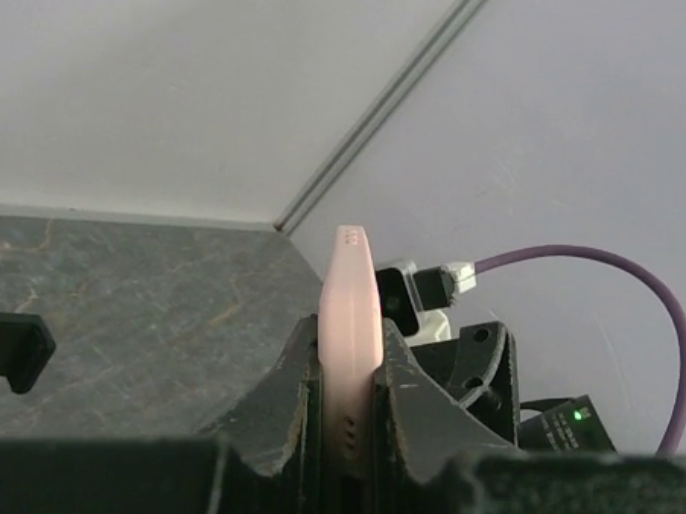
For this photo, is the surface at column 306, row 301 or the surface at column 315, row 466 closer to the camera? Use a full sentence. -> Measured from the camera, the closer of the surface at column 306, row 301 and the surface at column 315, row 466 is the surface at column 315, row 466.
Distance of the surface at column 400, row 228 from camera < 71 cm? -> no
distance camera the surface at column 536, row 224
No need to be exact. Use a full sentence. -> The photo places the surface at column 536, row 224 at a depth of 84 cm.
Estimate how far the surface at column 165, row 420 lies from the surface at column 306, row 301 in the physical scene. No need to be exact. Reply in plain English. -> Straight-line distance, the surface at column 306, row 301 to the surface at column 165, row 420: 36 cm.
I need the depth offset of the surface at column 476, row 0 relative to the surface at column 165, row 420, please. No need to be exact. Use a full sentence. -> The surface at column 476, row 0 sits deeper in the scene than the surface at column 165, row 420, by 31 cm.
